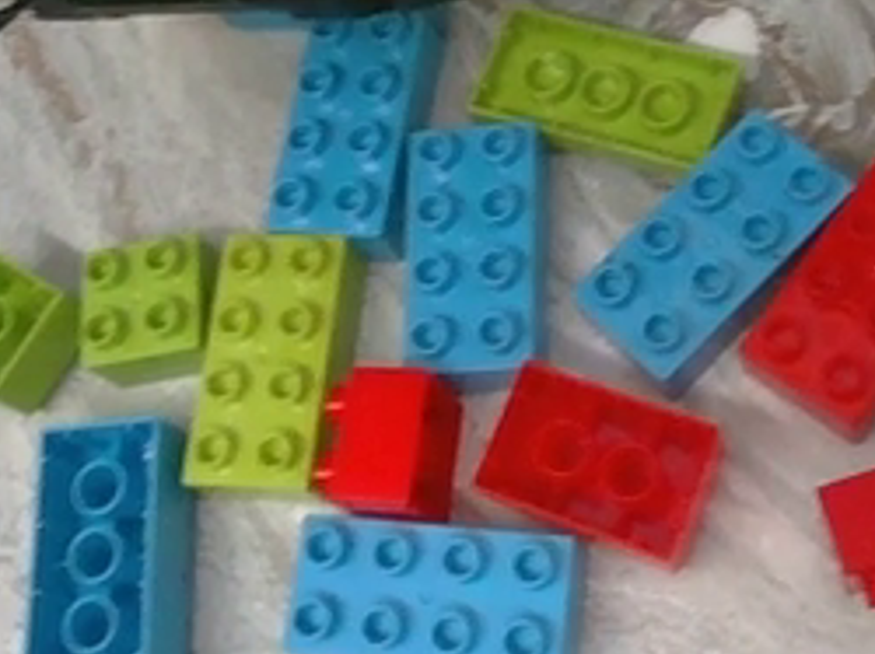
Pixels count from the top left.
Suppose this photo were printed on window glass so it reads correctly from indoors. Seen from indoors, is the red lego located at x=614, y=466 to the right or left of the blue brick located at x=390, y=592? right
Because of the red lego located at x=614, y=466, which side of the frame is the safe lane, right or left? left
